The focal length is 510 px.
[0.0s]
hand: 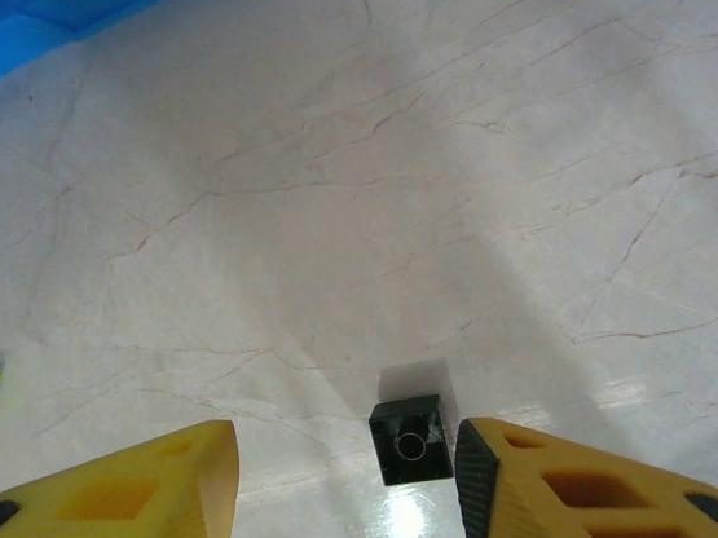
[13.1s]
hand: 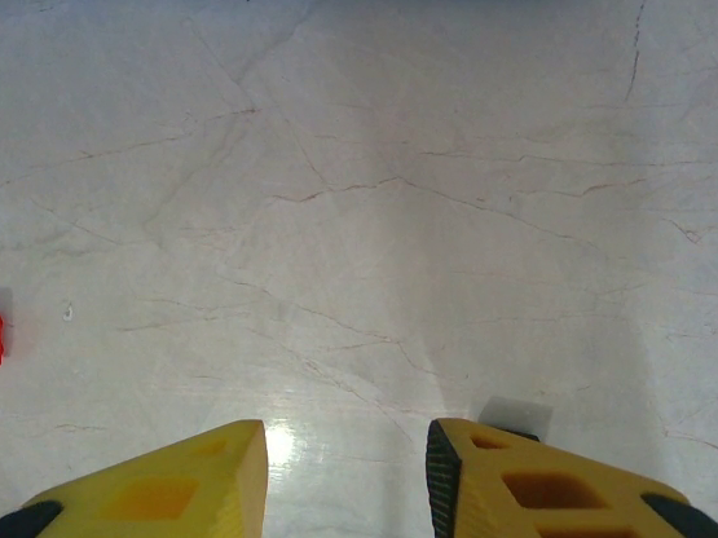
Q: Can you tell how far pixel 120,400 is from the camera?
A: It's 11.6in away.
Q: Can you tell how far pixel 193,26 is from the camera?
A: 10.0in from the camera.
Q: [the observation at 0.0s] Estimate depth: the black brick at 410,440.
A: 9.0in from the camera.
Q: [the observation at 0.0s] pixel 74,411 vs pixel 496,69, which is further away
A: pixel 74,411
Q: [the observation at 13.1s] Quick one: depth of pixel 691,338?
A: 10.1in.
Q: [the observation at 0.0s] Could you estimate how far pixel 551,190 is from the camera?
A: It's about 8.9in away.
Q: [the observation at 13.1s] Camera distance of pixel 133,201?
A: It's about 10.8in away.
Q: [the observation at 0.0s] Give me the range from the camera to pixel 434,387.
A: Somewhere near 9.6in.
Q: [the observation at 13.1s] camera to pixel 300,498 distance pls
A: About 11.5in from the camera.
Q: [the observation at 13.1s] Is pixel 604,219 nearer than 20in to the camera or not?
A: yep
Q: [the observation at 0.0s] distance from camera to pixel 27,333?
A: Close to 11.2in.
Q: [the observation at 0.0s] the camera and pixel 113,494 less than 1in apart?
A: nope
